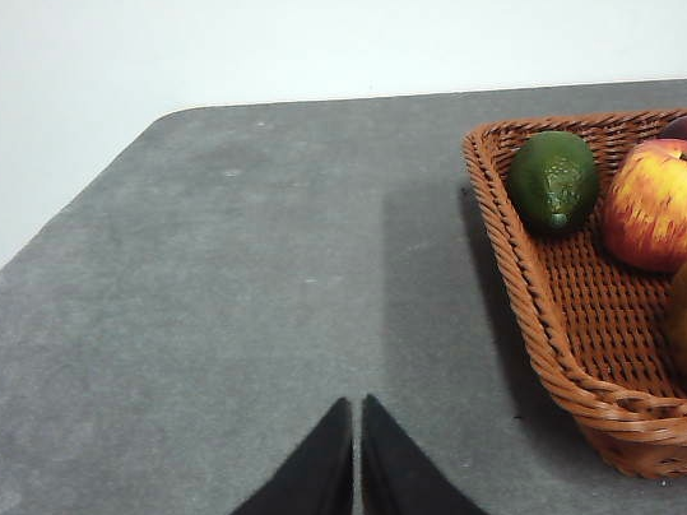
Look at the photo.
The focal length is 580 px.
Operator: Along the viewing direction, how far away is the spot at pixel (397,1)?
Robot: In camera coordinates, the spot at pixel (397,1) has a depth of 654 millimeters.
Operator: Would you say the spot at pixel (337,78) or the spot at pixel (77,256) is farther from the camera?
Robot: In terms of distance to the camera, between the spot at pixel (337,78) and the spot at pixel (77,256) the larger belongs to the spot at pixel (337,78).
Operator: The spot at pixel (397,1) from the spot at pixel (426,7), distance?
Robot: The real-world distance between the spot at pixel (397,1) and the spot at pixel (426,7) is approximately 33 millimeters.
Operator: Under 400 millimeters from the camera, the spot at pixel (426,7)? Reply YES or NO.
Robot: NO
